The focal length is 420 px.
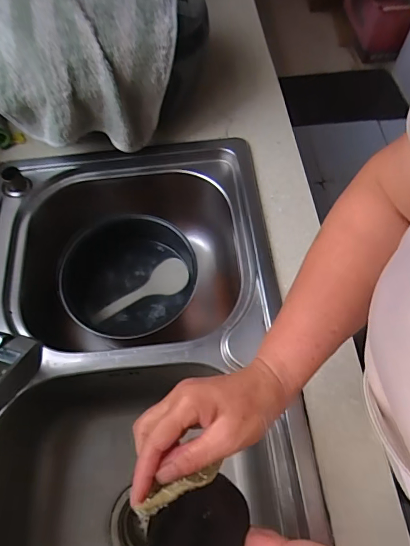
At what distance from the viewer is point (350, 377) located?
479 millimetres

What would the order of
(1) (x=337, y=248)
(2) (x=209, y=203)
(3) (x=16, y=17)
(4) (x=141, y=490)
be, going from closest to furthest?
(4) (x=141, y=490), (1) (x=337, y=248), (3) (x=16, y=17), (2) (x=209, y=203)

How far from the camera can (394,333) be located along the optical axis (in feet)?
0.849

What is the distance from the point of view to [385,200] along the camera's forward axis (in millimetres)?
335

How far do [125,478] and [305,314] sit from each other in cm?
43.6

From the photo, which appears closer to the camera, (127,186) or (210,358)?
(210,358)

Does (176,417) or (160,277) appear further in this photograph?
(160,277)

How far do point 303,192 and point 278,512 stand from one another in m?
0.406

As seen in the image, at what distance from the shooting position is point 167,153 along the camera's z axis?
63.3 cm

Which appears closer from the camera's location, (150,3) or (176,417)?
(176,417)

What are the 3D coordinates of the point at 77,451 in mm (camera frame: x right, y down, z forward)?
(-189, 263, 619)

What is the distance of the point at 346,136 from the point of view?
1.700m

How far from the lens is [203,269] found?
0.733m

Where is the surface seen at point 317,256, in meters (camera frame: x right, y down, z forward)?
(0.100, -0.016, 0.375)

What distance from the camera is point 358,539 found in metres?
0.413

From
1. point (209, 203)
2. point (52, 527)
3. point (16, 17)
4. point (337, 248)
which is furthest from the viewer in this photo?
point (209, 203)

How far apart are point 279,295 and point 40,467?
423mm

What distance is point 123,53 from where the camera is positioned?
0.487 meters

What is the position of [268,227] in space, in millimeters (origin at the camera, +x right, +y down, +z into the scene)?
(87, -63, 577)

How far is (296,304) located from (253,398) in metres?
0.090

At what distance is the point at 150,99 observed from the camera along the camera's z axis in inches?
21.31

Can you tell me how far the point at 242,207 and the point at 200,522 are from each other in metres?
0.398

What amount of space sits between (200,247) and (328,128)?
3.944 ft
